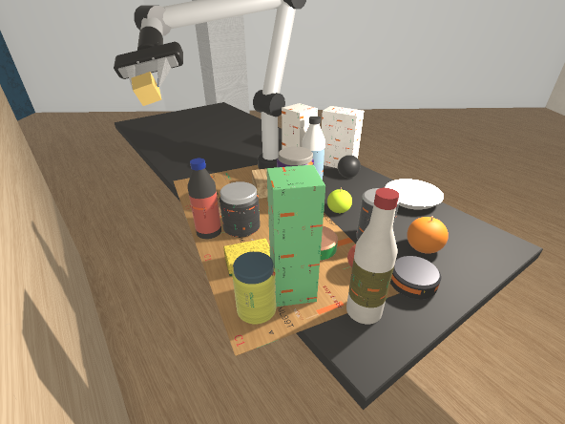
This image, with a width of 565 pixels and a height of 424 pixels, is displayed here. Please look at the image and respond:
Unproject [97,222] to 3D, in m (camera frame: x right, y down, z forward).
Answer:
(-1.071, 0.060, 1.873)

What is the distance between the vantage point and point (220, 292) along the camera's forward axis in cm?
59.5

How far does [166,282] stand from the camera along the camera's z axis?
146.7 centimetres

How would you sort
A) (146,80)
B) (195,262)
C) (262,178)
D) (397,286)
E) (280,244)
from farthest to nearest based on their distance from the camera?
1. (195,262)
2. (262,178)
3. (146,80)
4. (397,286)
5. (280,244)

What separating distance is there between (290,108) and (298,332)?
1.933ft

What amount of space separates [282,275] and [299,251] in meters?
0.054

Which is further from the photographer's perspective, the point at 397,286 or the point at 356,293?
the point at 397,286

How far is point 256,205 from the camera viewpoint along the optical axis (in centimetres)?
71.1

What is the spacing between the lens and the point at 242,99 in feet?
7.904

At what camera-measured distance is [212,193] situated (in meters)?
0.681

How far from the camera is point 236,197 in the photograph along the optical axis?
0.685 meters

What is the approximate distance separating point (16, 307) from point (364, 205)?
578 mm

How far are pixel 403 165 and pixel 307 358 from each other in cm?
177.9

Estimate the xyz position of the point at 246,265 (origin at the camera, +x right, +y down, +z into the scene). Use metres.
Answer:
(-0.055, 0.082, 0.500)

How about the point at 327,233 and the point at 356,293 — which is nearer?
the point at 356,293

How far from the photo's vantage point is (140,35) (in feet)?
2.399

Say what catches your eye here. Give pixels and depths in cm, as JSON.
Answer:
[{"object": "bottle", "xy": [203, 201], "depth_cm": 67.7}, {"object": "jar", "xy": [255, 286], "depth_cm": 48.6}, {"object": "box", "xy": [341, 133], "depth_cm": 96.7}, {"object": "block", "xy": [260, 181], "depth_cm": 86.4}]

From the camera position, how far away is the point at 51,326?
1.693 feet
